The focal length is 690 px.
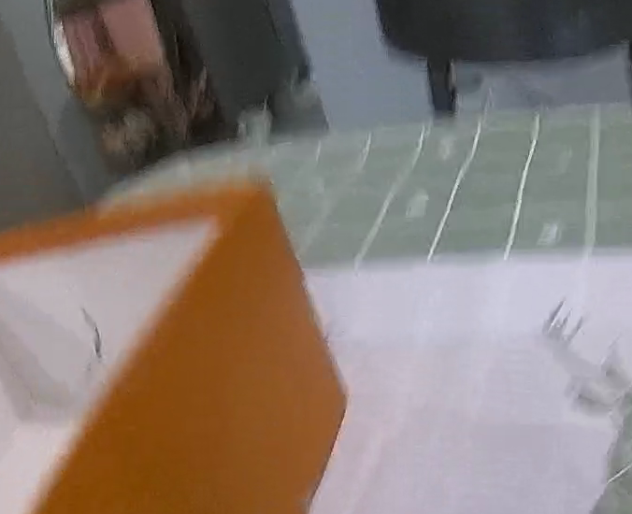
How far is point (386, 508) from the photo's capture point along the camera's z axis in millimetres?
248

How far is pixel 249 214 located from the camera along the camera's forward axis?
0.237 metres

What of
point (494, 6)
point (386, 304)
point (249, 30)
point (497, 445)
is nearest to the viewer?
point (497, 445)

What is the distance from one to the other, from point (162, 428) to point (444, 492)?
116 millimetres

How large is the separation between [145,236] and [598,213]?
255 mm

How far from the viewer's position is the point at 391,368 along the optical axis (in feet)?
1.049

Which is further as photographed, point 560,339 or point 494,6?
point 494,6

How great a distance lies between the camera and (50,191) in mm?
2547

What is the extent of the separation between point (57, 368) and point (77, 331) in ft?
0.116

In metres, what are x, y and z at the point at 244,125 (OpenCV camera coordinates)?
(-0.331, -0.599, 3.148)

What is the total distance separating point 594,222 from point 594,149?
10.3cm

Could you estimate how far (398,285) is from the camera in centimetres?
37.9

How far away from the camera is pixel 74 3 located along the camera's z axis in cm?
266.5

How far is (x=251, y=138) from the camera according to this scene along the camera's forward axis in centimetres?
308.7

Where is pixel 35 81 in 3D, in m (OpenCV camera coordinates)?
(-1.082, -0.703, 2.500)

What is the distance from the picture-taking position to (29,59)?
2469 millimetres

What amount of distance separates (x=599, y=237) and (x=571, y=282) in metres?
0.045

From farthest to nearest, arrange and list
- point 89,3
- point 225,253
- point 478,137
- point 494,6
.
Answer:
1. point 89,3
2. point 494,6
3. point 478,137
4. point 225,253

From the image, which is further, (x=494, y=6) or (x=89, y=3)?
(x=89, y=3)

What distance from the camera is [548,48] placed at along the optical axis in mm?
852

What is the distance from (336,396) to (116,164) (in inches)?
107.31

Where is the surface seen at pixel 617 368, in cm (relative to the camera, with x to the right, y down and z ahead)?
(12.6, 4.4, 27.2)
